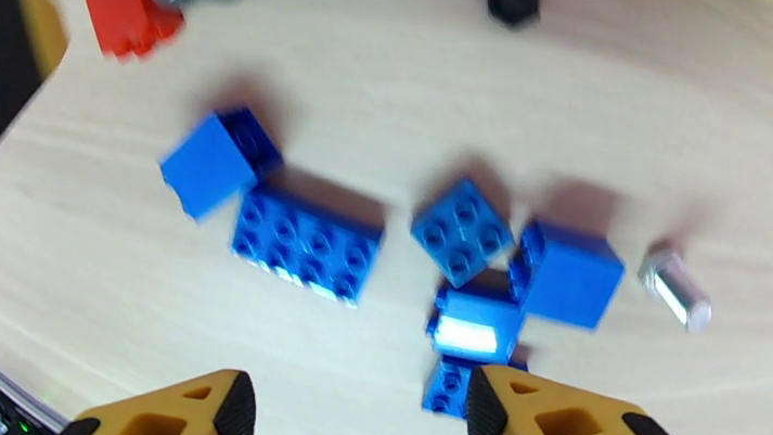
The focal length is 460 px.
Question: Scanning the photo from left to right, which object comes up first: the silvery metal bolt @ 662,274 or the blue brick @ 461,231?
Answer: The blue brick

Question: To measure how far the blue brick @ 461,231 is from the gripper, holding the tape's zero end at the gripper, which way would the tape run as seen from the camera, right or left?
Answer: Right

